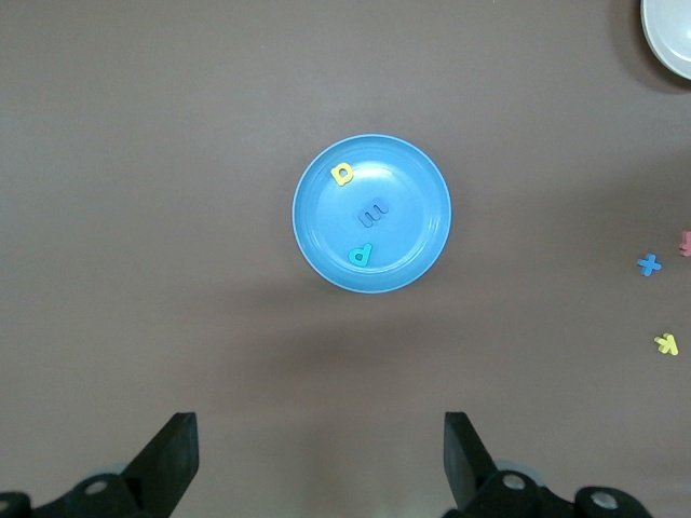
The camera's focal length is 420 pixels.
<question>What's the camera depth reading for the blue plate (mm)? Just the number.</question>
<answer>532</answer>
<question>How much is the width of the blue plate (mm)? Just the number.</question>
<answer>196</answer>
